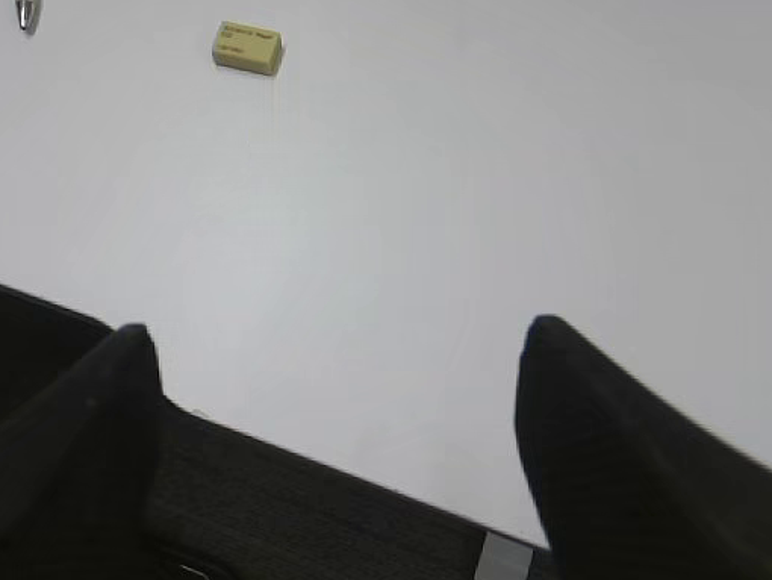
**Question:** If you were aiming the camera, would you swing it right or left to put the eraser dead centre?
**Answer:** left

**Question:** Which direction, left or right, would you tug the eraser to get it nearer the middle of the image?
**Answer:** right

